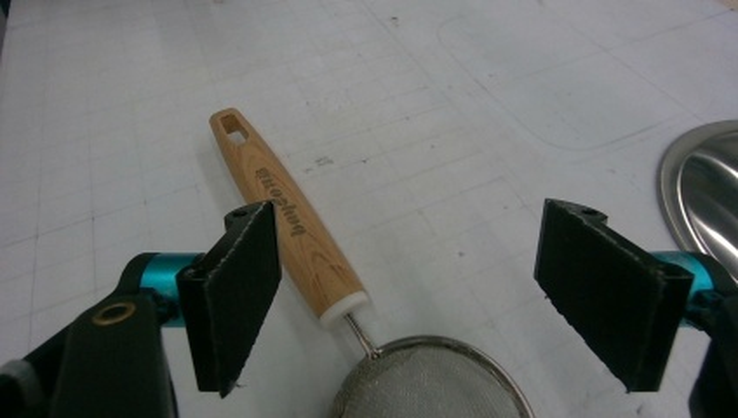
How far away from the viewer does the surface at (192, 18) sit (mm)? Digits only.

278

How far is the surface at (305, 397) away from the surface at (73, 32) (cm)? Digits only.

29.9

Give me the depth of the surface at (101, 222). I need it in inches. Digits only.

6.9

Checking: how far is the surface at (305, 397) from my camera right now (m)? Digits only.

0.135

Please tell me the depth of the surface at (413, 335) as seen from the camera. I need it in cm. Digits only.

14.8

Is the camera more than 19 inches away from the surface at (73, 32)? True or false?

false

